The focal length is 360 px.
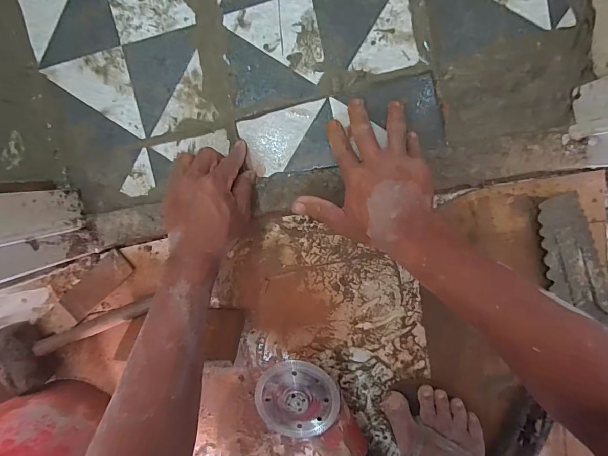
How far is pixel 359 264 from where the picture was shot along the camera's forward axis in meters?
0.479

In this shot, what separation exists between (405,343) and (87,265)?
0.467 metres

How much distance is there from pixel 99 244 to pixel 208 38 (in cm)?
30.5

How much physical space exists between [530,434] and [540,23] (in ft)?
1.643

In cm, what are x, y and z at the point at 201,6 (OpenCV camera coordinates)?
(-12.7, -27.4, 44.6)

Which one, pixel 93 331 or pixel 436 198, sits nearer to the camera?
pixel 436 198

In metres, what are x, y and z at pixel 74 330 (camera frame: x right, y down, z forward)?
(-0.331, 0.148, 0.520)

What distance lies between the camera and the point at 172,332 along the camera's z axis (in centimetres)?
34.2

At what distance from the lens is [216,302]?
51.2cm

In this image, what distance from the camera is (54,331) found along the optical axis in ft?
1.747

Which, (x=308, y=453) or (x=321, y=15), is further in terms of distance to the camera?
(x=308, y=453)

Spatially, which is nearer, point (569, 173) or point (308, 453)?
point (569, 173)

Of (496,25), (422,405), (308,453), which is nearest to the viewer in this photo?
(496,25)

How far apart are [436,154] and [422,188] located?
0.091 metres

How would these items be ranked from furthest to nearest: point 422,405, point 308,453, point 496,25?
point 308,453
point 422,405
point 496,25

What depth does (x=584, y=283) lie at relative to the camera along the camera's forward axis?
0.432m

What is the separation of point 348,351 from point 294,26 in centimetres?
42.6

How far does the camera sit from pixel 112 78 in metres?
0.471

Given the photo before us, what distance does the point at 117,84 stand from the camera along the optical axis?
471 millimetres

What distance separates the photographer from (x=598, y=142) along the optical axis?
0.375 metres

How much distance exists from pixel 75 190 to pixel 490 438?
0.653 meters

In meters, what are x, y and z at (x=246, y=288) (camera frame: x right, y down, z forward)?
(-0.081, 0.084, 0.505)

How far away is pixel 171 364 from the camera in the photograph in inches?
12.96
